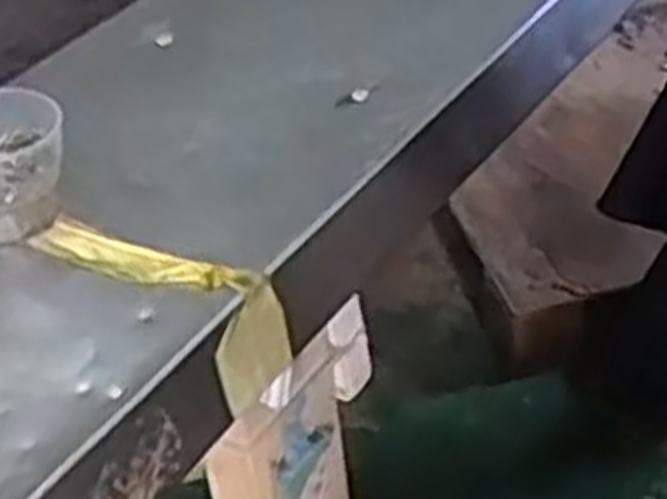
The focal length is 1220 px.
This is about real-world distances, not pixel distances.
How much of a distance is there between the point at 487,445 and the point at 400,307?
0.280 metres

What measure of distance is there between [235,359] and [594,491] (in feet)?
2.818

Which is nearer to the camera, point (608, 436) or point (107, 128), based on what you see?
point (107, 128)

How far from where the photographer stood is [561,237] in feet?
4.850

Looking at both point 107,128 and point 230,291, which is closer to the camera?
point 230,291

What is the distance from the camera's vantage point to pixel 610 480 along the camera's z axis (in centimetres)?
129.2

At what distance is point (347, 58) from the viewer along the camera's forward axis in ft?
2.189

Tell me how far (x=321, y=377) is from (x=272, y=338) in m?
0.331

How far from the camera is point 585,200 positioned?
4.973ft

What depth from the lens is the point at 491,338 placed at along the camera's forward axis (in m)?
1.456

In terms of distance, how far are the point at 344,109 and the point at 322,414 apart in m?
0.299

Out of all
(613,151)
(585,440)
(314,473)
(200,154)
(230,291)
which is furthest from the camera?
(613,151)

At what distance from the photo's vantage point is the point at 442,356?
4.813ft

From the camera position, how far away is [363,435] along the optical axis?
1.367m

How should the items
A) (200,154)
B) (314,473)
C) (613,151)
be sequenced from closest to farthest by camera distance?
(200,154)
(314,473)
(613,151)

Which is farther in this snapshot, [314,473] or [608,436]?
[608,436]

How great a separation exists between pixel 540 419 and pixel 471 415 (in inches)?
3.11

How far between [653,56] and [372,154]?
1.257 m

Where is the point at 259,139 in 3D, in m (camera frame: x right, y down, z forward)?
(-0.037, -0.057, 0.633)

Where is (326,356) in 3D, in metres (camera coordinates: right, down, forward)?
(-0.005, 0.075, 0.855)

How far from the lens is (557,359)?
1.390 metres

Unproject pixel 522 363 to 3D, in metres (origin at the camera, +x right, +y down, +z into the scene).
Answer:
(0.220, 0.133, 1.405)

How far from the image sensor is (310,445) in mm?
860
